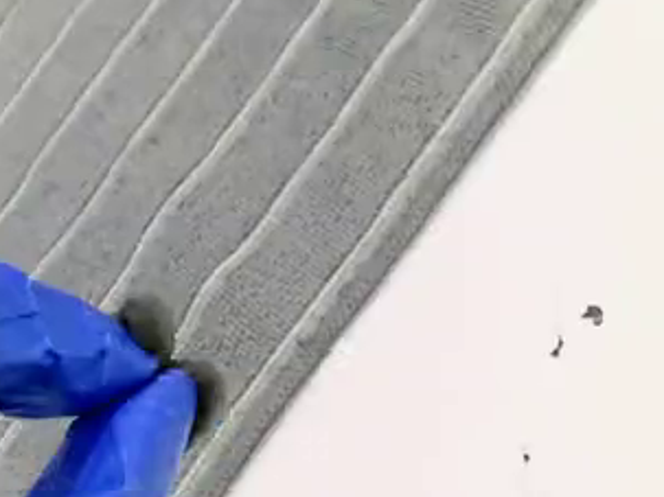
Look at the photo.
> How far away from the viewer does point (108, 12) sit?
24.7 centimetres
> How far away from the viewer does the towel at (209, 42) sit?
22.9 centimetres
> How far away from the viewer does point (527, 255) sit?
18.5 centimetres
